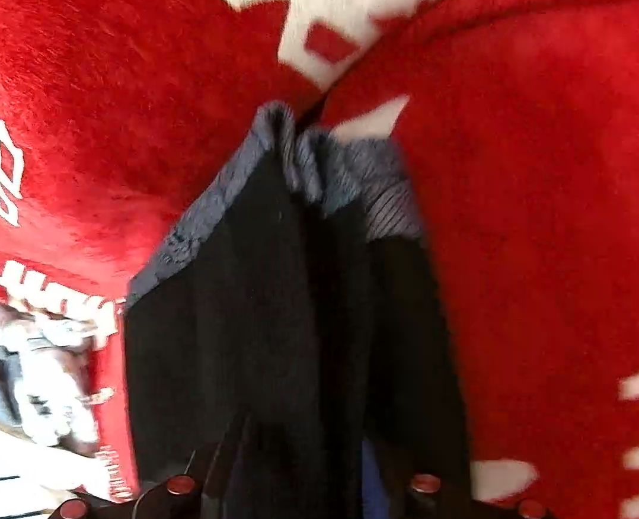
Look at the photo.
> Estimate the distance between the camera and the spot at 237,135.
0.270m
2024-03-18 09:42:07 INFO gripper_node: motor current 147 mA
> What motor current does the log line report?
The log line reports a motor current of 147 mA.
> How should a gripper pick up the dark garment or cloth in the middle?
Pinch a fold and lift gently.
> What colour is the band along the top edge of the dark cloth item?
The band along the top edge is grey.
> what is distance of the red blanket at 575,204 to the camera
0.132m
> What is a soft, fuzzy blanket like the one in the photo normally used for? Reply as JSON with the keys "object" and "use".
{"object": "blanket", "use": "keeping a person warm"}
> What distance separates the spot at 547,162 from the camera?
0.142m
